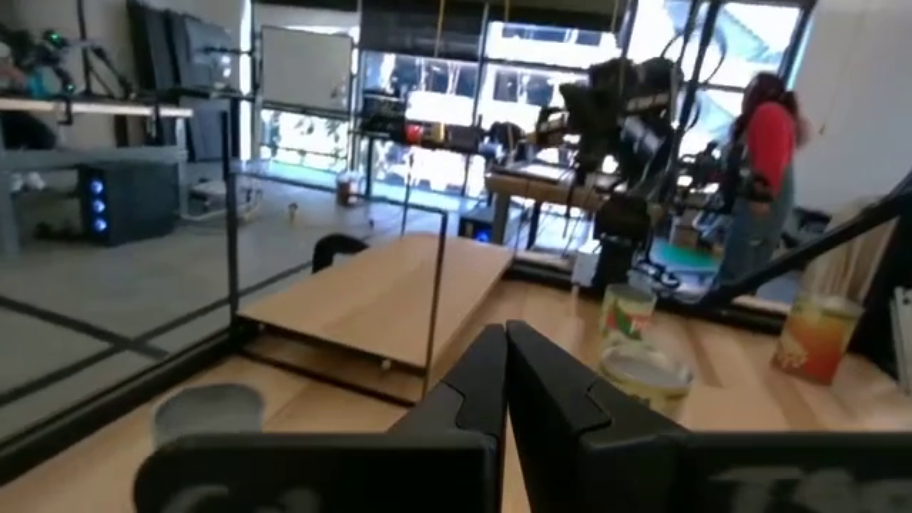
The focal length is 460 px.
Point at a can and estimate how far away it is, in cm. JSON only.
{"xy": [647, 375], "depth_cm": 32.2}
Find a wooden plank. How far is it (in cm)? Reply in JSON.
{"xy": [359, 305], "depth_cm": 49.4}
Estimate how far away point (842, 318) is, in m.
0.54
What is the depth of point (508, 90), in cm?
421.0
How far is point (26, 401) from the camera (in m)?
1.54
